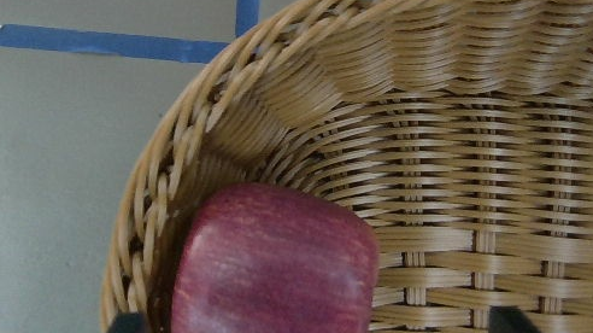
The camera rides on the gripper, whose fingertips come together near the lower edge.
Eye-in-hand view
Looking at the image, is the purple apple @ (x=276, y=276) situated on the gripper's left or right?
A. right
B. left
B.
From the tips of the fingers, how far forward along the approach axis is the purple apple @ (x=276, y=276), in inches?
0.7in
